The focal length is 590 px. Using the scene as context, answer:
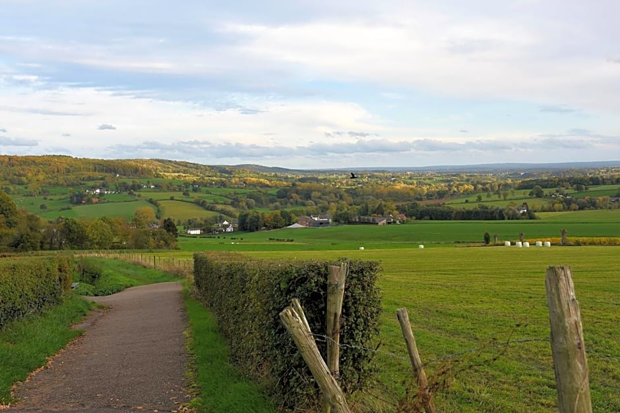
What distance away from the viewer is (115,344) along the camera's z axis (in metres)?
14.9

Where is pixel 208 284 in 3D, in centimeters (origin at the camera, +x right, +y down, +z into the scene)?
(-337, 257, 1961)

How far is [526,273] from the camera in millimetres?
29219

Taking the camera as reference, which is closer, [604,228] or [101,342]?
[101,342]

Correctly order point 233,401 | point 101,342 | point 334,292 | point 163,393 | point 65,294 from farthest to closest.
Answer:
point 65,294 > point 101,342 > point 163,393 > point 233,401 > point 334,292

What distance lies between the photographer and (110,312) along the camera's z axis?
22.8 m

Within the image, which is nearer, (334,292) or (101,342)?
(334,292)

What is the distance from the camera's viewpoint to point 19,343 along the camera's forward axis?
1324cm

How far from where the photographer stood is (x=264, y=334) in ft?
28.1

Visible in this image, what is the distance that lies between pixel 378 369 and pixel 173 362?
18.4 ft

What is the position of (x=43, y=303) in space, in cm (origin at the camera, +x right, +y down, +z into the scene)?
(-848, 310, 1886)

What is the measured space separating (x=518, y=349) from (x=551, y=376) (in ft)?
6.96

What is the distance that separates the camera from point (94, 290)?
1300 inches

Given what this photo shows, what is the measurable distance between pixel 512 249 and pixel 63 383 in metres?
47.2

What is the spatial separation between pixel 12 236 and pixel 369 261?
69.8 meters

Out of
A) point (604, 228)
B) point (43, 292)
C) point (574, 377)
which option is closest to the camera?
point (574, 377)

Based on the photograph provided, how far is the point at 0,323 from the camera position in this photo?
14.1m

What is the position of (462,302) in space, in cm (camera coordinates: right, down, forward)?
(491, 309, 1906)

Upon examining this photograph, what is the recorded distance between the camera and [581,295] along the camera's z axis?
1972 centimetres

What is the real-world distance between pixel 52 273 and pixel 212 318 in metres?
6.76

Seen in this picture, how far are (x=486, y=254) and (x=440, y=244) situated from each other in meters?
23.2

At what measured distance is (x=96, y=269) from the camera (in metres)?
38.0

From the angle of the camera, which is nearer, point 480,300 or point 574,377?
point 574,377
